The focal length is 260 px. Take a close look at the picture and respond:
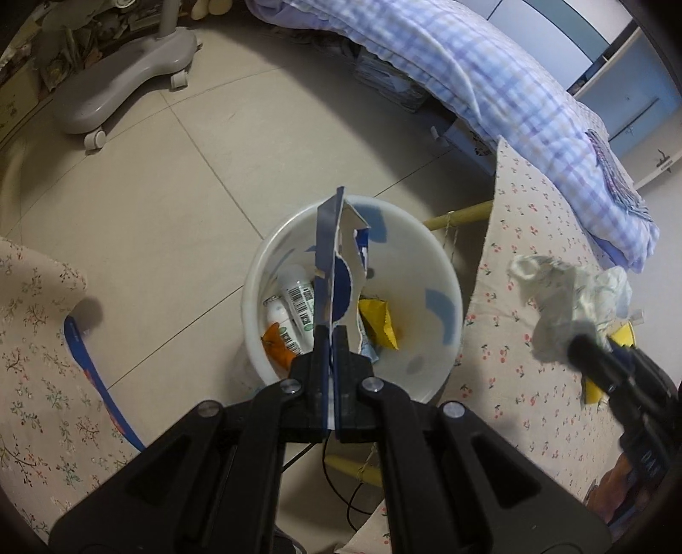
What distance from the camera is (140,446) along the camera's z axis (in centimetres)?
30.1

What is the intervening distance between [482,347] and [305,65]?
996mm

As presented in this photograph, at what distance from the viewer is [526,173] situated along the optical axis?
32.1 centimetres

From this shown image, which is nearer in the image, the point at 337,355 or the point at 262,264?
the point at 337,355

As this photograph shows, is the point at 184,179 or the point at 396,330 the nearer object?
the point at 396,330

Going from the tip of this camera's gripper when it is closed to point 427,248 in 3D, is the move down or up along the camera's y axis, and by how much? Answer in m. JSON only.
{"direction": "up", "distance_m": 0.054}

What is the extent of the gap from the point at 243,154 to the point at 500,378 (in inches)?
25.14

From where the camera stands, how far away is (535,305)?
0.23 meters

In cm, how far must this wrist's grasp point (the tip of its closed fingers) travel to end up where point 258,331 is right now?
5.6

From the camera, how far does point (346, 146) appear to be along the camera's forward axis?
0.65 meters

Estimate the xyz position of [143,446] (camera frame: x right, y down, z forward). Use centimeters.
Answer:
(-35.2, 33.5, 31.1)

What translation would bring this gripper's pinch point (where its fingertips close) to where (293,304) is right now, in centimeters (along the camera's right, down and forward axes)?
(-4.3, 0.7, 17.0)

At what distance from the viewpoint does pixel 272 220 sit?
0.53 metres

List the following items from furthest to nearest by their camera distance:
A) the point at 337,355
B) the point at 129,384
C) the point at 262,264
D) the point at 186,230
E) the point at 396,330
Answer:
the point at 186,230 > the point at 129,384 > the point at 396,330 > the point at 262,264 > the point at 337,355

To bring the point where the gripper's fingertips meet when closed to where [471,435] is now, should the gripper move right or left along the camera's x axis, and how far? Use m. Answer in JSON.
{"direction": "right", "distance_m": 0.039}

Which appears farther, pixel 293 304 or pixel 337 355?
pixel 293 304

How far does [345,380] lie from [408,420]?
2.8 cm

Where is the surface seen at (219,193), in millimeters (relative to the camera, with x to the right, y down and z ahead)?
(-240, -163, 514)

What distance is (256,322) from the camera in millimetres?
162

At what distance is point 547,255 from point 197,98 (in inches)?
35.30

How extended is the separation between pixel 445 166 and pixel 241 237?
0.65 meters

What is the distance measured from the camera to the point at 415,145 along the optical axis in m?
0.73

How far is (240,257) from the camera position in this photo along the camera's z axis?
487 mm

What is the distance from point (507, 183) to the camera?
29.4cm

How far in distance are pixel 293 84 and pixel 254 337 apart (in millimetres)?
826

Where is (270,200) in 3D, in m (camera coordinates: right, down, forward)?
(-0.128, -0.146, 0.540)

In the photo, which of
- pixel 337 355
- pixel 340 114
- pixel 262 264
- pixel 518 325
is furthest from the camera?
pixel 340 114
